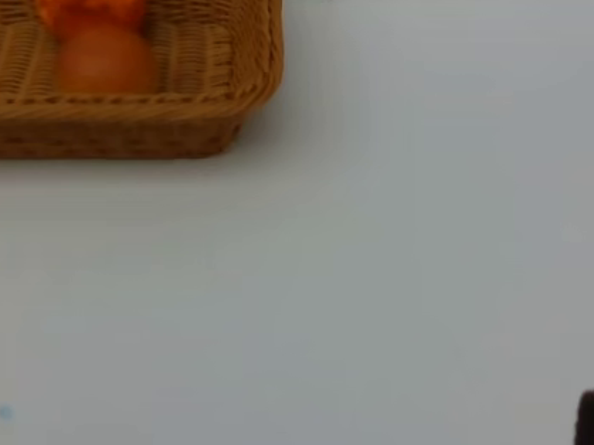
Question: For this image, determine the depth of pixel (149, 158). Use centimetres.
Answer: 54.6 centimetres or so.

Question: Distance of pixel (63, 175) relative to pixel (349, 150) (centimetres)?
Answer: roughly 18.5 centimetres

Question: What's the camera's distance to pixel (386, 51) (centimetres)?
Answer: It's 63.5 centimetres away.

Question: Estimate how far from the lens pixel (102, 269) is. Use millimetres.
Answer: Somewhere near 485 millimetres.

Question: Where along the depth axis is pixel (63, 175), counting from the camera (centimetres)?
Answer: I'd say 53.8 centimetres.

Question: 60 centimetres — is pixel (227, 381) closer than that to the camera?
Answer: Yes.

